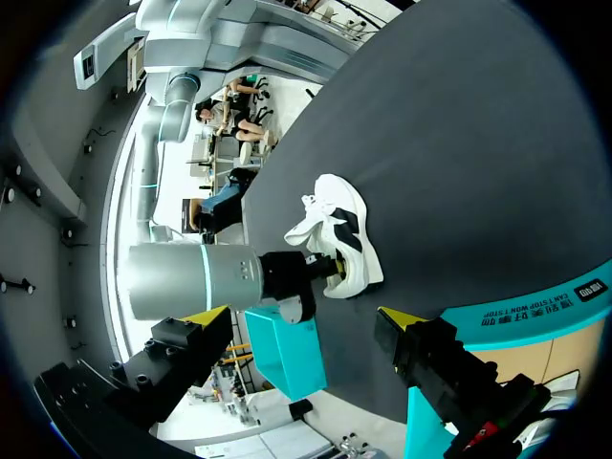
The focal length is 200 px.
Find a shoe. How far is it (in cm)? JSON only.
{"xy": [332, 227], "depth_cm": 39.4}
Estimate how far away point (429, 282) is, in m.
0.300
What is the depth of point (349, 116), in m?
0.441
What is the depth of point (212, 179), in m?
2.890
